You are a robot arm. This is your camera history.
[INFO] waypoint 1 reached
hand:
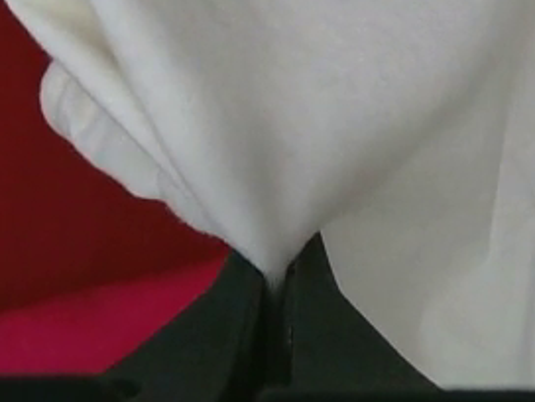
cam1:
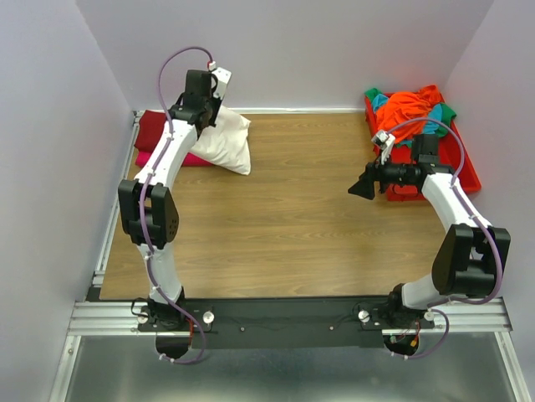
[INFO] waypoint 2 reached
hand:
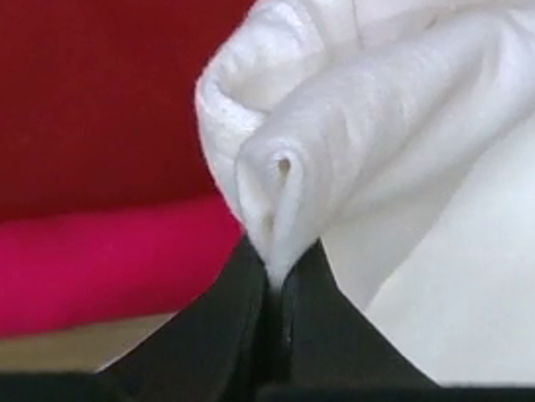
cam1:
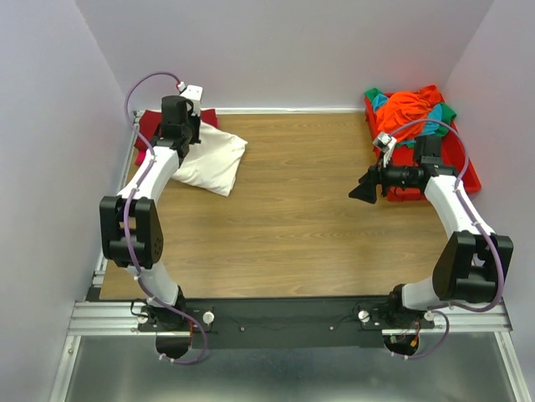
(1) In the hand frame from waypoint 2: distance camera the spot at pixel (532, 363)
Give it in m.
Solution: 0.220 metres.
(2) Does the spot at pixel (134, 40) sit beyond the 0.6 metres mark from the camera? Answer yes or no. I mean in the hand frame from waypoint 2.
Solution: No.
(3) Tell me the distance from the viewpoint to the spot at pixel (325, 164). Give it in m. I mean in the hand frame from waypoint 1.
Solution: 0.152 metres.
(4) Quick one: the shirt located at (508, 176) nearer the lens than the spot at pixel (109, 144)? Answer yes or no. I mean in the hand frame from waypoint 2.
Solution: Yes.
